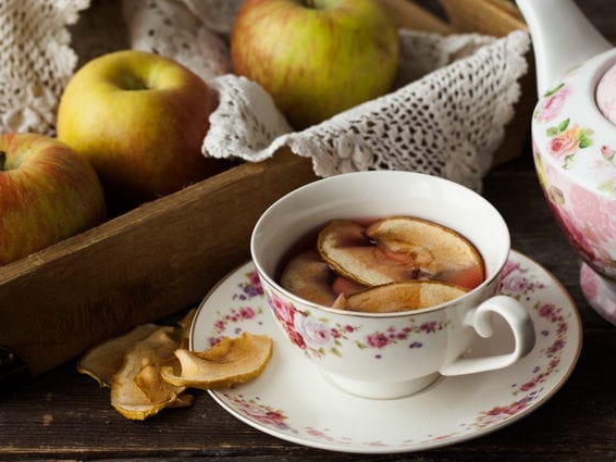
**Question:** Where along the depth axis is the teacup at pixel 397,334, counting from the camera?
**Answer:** In camera coordinates, the teacup at pixel 397,334 has a depth of 0.579 metres.

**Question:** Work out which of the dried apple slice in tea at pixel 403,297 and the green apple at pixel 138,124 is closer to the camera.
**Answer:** Of the dried apple slice in tea at pixel 403,297 and the green apple at pixel 138,124, the one in front from the camera's view is the dried apple slice in tea.

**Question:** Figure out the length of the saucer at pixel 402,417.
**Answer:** The longest side of the saucer at pixel 402,417 is approximately 0.142 metres.

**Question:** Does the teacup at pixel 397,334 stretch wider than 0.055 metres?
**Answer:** yep

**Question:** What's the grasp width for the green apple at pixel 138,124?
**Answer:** In reality, the green apple at pixel 138,124 is 0.075 metres wide.

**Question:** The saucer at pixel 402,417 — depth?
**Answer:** The picture puts the saucer at pixel 402,417 at a depth of 0.603 metres.

